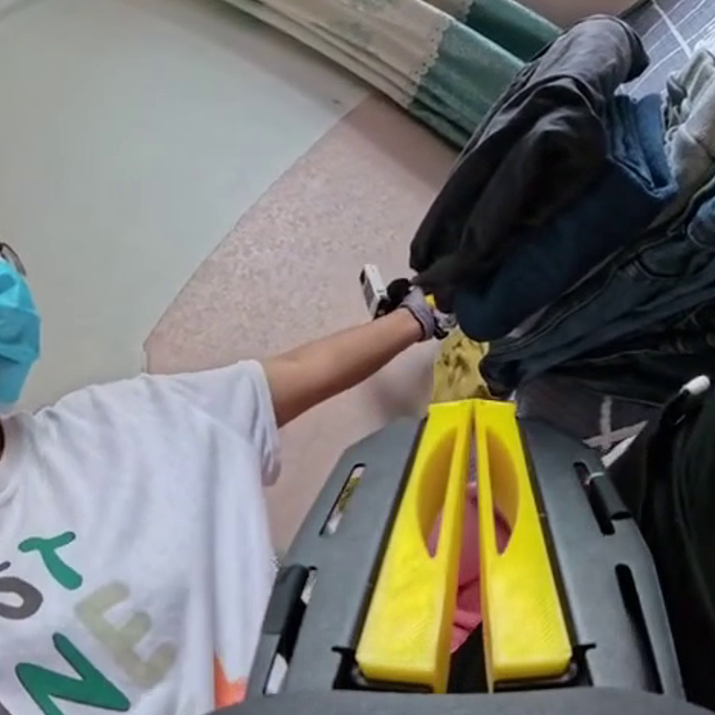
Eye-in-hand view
Input: Find the depth of pixel <336, 572>.
Output: 72 millimeters
Input: Who's closer to the camera, pixel <660, 135> or pixel <546, 352>?
Output: pixel <660, 135>
Input: Which object has the greater depth, pixel <645, 190> or pixel <511, 303>?
Output: pixel <511, 303>
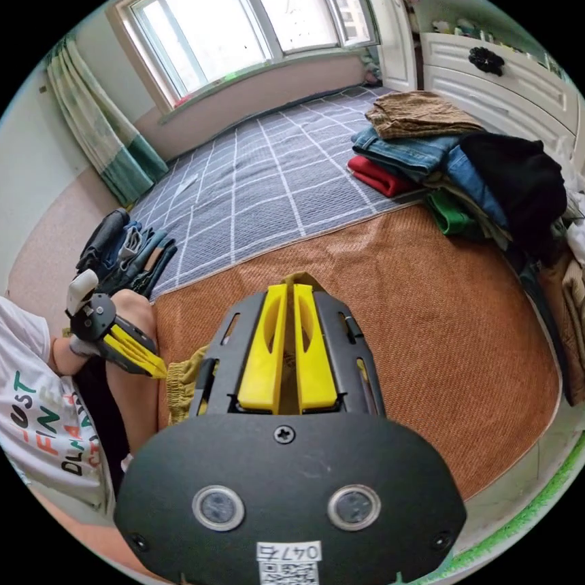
Input: Find the depth of pixel <318, 226>.
Output: 494 millimeters
Input: Who's closer to the camera, pixel <172, 215> or pixel <424, 270>?
Output: pixel <424, 270>
Input: Which object has the greater depth, pixel <335, 206> or pixel <414, 335>?
Output: pixel <335, 206>
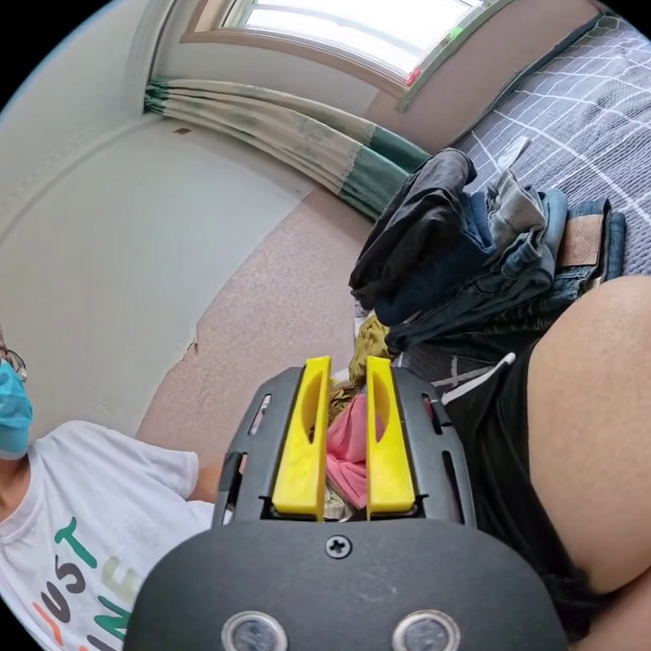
Input: Find the depth of pixel <499, 308>.
Output: 252 millimeters
Input: Who's closer to the camera, pixel <482, 229> or pixel <431, 316>?
Output: pixel <482, 229>
Input: Which object has the greater depth, pixel <418, 328> or pixel <412, 574>?
Output: pixel <418, 328>
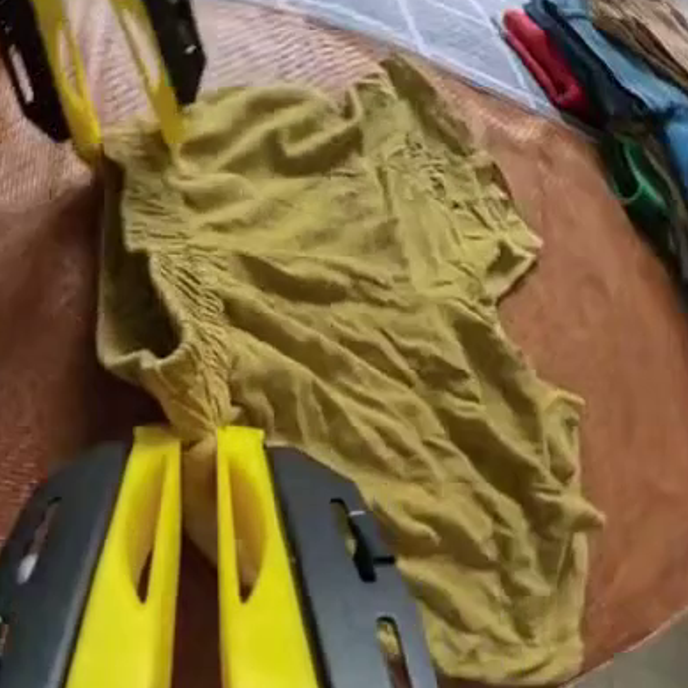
Input: Find the depth of pixel <57, 393>.
Output: 244 millimeters
Input: Who's closer to the camera, pixel <366, 57> or pixel <48, 363>?
Output: pixel <48, 363>
Input: Which object has the greater depth, pixel <579, 506> or pixel <496, 227>?
Output: pixel <496, 227>
